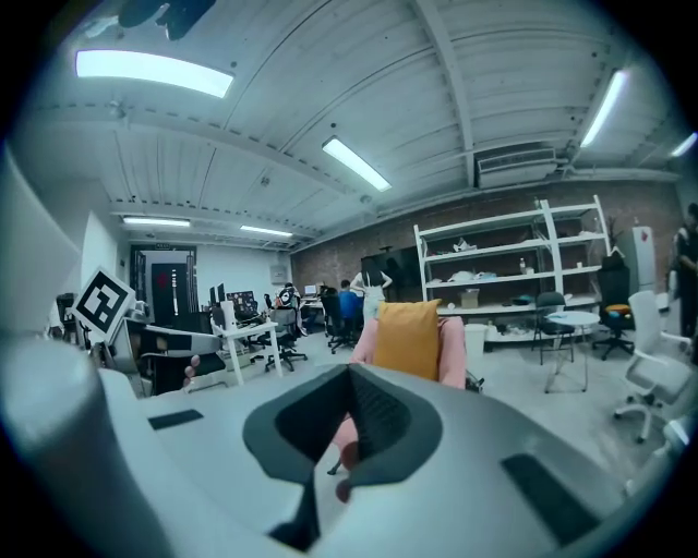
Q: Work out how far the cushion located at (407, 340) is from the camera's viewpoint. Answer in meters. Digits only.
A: 0.821
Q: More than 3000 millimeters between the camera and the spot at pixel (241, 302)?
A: nope
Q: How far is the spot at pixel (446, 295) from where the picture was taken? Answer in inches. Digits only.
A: 108.1
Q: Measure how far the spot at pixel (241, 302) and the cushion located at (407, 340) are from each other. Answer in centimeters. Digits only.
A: 169.0
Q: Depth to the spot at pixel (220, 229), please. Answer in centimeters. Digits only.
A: 325.5
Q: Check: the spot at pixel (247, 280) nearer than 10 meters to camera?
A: yep
